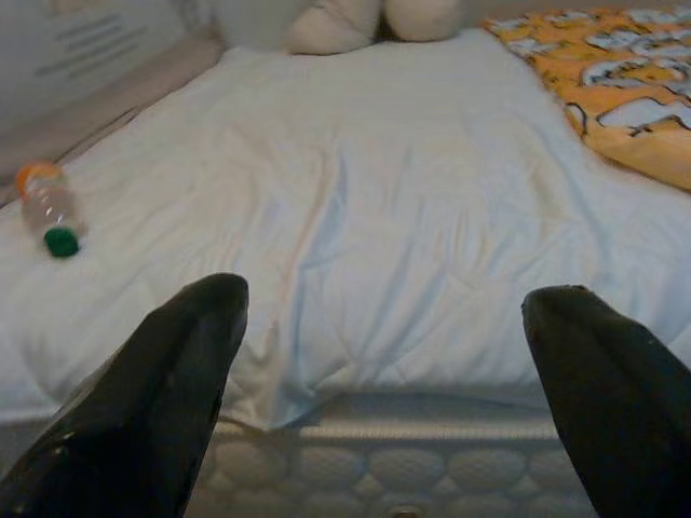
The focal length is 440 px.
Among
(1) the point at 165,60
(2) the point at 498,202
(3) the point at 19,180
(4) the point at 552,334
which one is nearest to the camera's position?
(4) the point at 552,334

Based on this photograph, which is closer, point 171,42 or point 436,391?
point 436,391

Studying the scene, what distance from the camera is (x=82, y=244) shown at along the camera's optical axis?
0.442 metres

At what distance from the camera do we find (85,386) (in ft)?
0.201

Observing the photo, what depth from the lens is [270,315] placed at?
357 millimetres

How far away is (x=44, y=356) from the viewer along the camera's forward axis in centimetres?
36.9

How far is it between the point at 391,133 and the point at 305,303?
0.332 metres

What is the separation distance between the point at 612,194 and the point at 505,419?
236 mm

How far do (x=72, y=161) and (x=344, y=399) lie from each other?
0.547 meters

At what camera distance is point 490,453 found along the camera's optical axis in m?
0.360

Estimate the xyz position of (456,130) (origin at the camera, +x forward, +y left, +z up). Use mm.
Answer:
(587, -143, 171)

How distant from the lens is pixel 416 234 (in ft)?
1.302

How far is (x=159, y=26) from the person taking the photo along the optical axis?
949mm

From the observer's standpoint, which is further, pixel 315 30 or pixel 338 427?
pixel 315 30

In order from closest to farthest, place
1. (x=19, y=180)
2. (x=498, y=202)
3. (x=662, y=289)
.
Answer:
(x=662, y=289) < (x=498, y=202) < (x=19, y=180)

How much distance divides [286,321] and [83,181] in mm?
389

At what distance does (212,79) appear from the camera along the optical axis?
0.916 metres

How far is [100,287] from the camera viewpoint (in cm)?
39.2

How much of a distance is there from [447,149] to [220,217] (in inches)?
11.10

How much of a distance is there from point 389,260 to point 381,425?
0.446ft

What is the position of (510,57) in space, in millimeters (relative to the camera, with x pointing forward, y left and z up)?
(844, -310, 387)

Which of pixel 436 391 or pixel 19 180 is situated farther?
pixel 19 180

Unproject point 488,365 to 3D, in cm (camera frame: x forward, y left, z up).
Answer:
(33.2, -10.5, -8.1)
